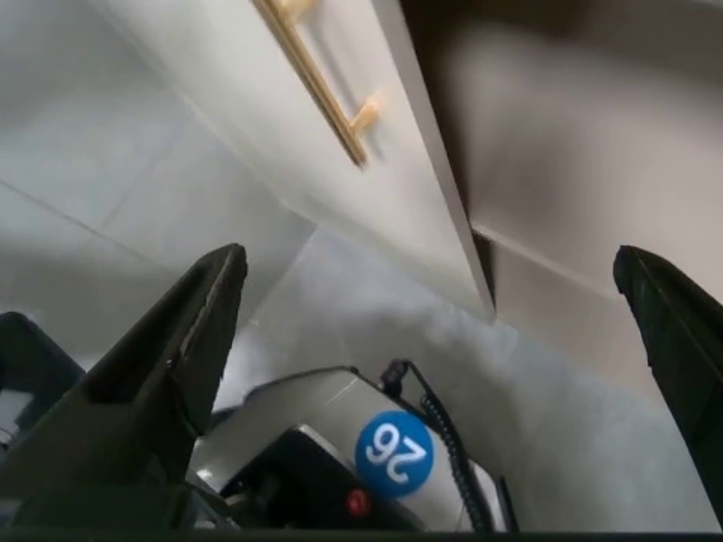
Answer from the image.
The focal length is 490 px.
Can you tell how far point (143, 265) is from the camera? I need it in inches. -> 31.3
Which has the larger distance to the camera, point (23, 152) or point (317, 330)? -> point (317, 330)
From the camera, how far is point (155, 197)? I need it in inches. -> 29.3
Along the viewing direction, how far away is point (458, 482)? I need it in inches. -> 23.7
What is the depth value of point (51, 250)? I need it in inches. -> 26.9
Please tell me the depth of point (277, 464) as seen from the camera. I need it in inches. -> 27.0
